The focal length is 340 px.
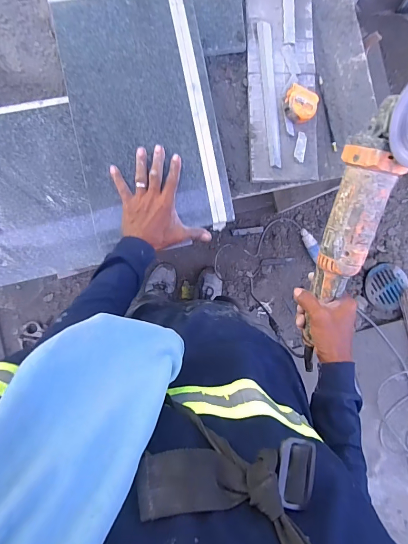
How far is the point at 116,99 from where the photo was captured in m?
0.569

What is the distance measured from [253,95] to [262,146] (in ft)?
0.320

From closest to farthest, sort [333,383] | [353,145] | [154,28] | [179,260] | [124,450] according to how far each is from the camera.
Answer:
[124,450]
[353,145]
[333,383]
[154,28]
[179,260]

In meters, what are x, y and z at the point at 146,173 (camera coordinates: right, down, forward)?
(-0.098, -0.171, 0.572)

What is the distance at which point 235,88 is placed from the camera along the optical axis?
63.2cm

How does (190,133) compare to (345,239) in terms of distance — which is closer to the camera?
(345,239)

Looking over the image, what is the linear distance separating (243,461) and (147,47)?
62.3 centimetres

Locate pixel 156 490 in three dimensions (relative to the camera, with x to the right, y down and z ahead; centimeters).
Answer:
(-2.5, 11.7, 19.3)

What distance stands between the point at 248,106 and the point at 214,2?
194 millimetres

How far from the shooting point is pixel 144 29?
56.2 cm

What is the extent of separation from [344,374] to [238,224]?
0.975 m

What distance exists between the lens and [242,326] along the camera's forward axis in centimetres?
48.7

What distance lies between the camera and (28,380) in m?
0.206

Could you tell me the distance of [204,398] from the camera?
0.306 m

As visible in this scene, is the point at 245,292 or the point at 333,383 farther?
the point at 245,292

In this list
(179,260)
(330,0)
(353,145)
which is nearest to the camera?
(353,145)

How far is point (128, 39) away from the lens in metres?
0.561

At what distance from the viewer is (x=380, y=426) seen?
145.4 cm

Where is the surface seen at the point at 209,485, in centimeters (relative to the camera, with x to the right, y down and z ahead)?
(0.3, 12.1, 20.4)

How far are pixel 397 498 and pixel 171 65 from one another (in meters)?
1.774

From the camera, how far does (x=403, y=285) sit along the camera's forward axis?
1.423 meters

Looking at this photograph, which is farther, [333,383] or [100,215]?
[100,215]
